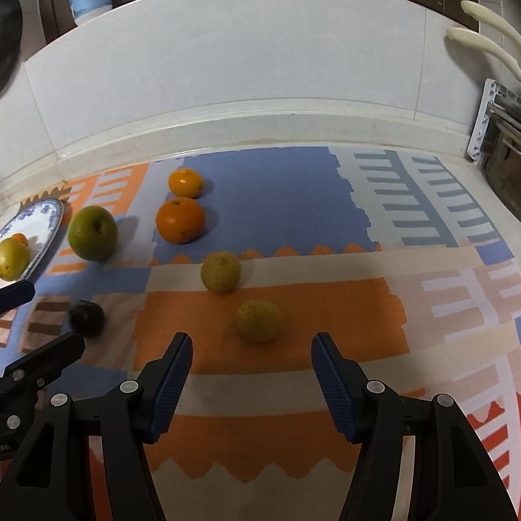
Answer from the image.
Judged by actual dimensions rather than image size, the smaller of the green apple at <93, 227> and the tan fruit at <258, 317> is the tan fruit.
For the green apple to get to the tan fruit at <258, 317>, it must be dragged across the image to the right.
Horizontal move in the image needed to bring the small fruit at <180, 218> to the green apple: left.
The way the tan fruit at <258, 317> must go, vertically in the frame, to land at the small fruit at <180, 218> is up.
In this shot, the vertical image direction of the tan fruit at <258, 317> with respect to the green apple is down.
